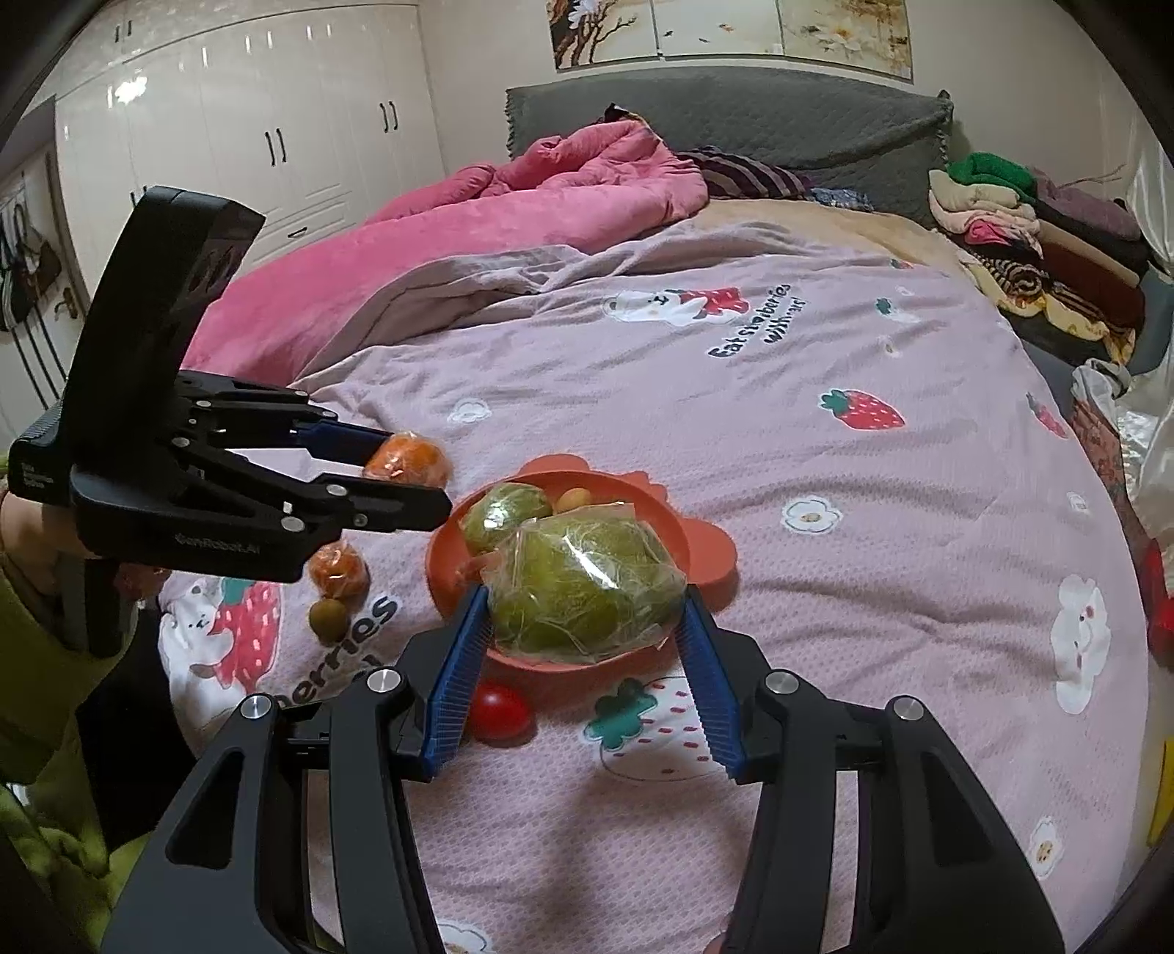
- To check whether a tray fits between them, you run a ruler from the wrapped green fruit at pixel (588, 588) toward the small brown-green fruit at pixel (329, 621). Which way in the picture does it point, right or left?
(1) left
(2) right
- (1) left
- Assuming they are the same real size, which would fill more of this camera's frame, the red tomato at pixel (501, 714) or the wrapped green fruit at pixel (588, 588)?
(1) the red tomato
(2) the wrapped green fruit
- (2) the wrapped green fruit
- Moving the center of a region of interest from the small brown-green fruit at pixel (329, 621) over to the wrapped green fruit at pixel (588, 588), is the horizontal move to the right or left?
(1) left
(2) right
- (2) right
